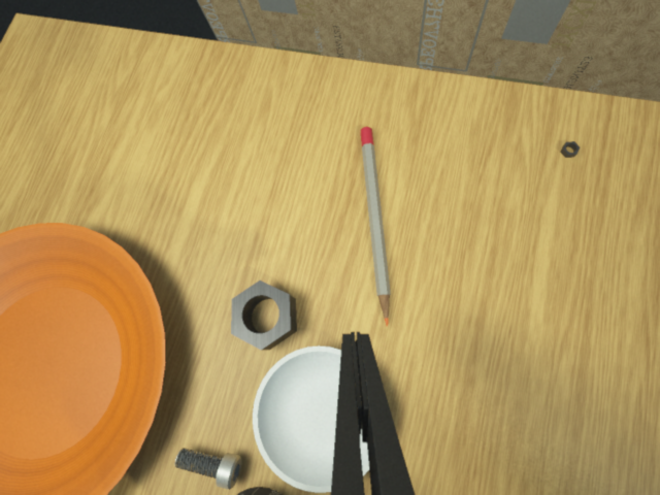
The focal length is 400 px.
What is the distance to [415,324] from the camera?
0.260m

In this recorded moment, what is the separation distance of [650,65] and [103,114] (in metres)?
0.677

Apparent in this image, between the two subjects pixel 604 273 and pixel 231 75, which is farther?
pixel 231 75

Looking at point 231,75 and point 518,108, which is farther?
point 231,75

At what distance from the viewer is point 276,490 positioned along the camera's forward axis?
0.245m

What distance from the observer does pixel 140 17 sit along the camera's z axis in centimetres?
146.3

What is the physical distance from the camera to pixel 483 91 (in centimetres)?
29.6

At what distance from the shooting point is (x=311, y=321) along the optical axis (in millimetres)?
269

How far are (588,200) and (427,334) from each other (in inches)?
5.55

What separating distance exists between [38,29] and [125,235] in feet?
0.770

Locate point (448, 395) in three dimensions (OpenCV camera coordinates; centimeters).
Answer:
(7.3, 9.2, 24.6)

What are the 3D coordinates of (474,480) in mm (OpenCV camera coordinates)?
(85, 136, 233)

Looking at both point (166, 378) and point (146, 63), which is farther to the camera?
point (146, 63)

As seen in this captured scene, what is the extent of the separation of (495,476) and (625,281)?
145mm

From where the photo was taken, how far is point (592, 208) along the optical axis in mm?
264

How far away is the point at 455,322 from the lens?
257 mm

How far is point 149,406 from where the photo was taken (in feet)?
0.803
